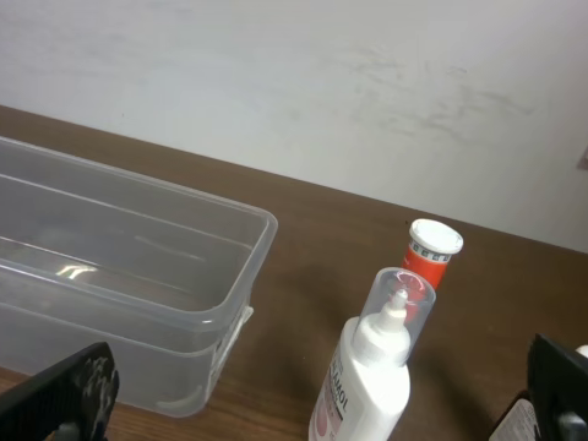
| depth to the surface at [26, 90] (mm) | 636 |
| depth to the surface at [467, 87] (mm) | 529 |
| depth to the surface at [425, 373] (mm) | 334 |
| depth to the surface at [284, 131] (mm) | 602 |
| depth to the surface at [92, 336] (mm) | 227 |
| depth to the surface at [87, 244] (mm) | 355 |
